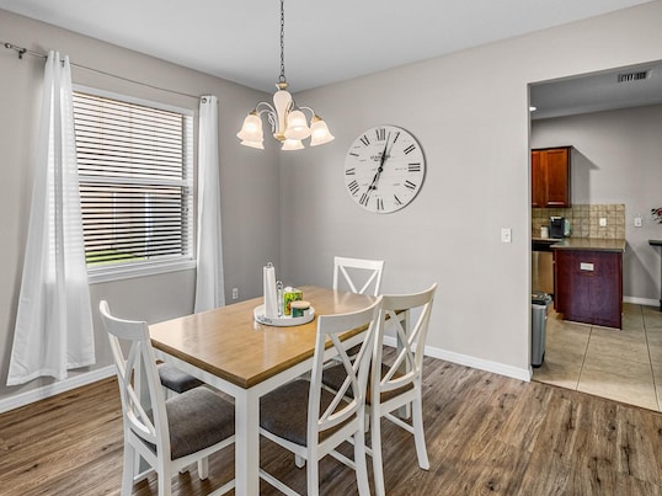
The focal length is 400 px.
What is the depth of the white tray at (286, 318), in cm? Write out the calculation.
Endpoints: (253, 315), (314, 317)
Physical size: about 31.9 cm
Apparent size = sqrt((314 - 253)^2 + (317 - 315)^2) = 61 px
Distance from the camera = focal length * physical size / apparent size = 400 * 31.9 / 61 = 209.2 cm
